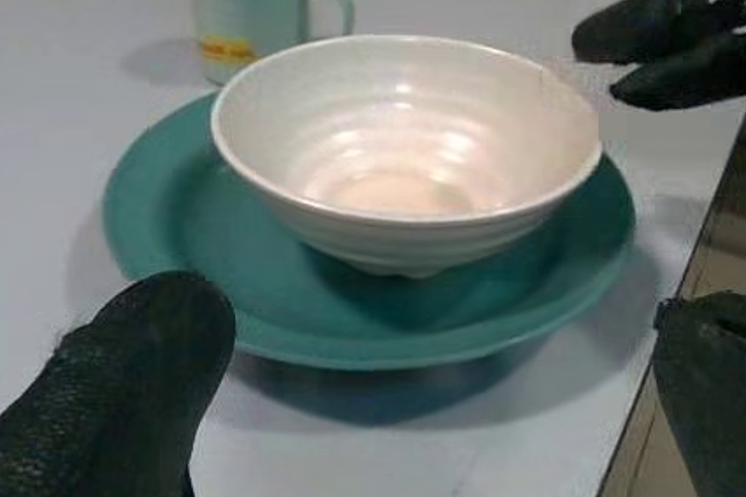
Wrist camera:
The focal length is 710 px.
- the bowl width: 0.139 m.
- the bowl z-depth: 0.333 m.
